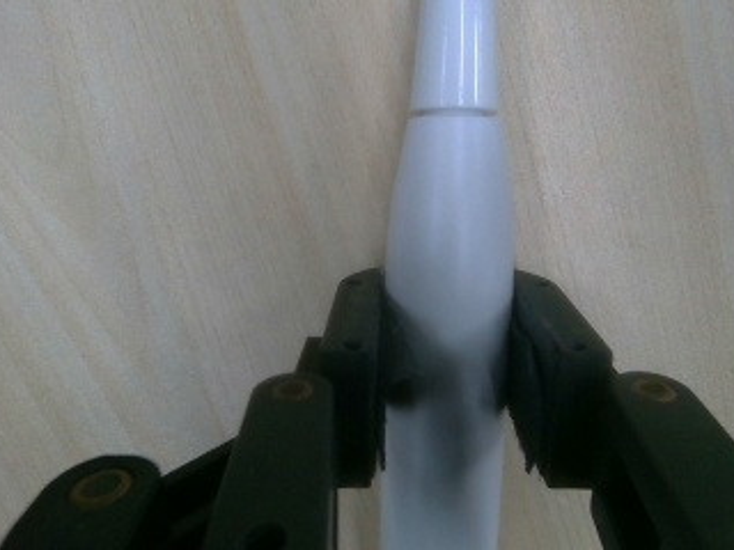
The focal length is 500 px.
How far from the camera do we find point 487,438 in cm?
9.0

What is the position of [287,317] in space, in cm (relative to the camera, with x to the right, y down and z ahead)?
(-1.7, 0.9, 11.2)

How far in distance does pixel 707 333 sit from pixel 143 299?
0.414ft

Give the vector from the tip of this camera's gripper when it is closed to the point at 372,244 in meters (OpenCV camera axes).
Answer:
(-0.014, -0.013, -0.010)

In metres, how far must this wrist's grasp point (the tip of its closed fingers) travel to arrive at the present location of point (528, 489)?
0.050

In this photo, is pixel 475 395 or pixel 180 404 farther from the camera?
pixel 180 404

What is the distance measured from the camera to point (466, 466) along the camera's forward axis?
0.091 meters

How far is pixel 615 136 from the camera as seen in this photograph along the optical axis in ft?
0.321

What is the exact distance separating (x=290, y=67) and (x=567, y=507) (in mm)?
120

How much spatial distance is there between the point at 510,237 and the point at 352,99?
0.042m

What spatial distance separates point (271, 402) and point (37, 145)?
0.081m

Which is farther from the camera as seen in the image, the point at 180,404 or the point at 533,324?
the point at 180,404

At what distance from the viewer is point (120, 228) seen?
0.359 ft

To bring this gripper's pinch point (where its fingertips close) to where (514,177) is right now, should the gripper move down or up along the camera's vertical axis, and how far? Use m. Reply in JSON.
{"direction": "up", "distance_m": 0.027}

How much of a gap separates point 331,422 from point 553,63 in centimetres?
8.0

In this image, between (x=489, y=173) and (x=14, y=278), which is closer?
(x=489, y=173)

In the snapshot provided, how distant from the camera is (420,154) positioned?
0.081 metres

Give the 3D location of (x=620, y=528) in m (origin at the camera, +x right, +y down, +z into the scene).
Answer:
(0.034, 0.034, 0.064)

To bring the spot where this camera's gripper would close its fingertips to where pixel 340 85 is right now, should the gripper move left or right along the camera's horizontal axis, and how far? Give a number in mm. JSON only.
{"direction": "left", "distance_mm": 21}

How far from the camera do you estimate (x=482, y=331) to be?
8.4 centimetres

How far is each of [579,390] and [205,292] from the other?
0.079 metres

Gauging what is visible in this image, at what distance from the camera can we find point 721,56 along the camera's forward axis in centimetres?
9.3

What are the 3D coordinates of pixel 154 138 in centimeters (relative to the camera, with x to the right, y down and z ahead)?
(-4.3, -2.8, 10.4)

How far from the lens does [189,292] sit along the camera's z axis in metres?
0.112

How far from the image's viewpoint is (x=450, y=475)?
9.1cm
